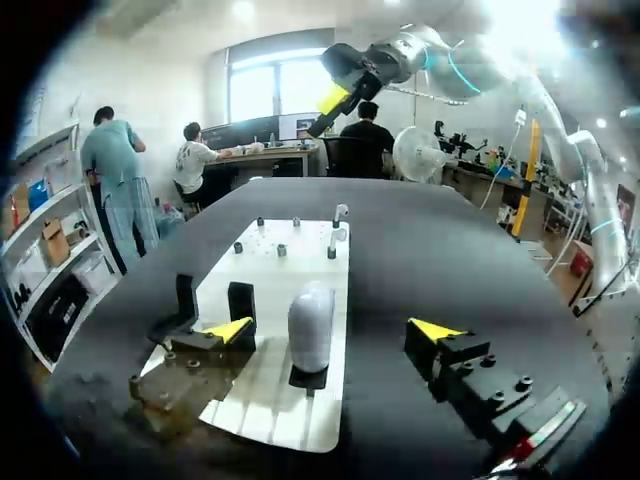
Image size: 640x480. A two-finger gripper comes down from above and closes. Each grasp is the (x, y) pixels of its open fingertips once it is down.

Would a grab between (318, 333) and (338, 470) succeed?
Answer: No

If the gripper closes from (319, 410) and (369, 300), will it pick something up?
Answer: No

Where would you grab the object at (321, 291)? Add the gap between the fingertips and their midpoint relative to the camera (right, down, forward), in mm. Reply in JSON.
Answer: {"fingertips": [[276, 334], [350, 341]], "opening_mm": 44, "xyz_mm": [-10, 55, 115]}

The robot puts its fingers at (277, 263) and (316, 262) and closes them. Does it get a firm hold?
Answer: No

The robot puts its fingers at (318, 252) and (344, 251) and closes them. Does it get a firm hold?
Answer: Yes

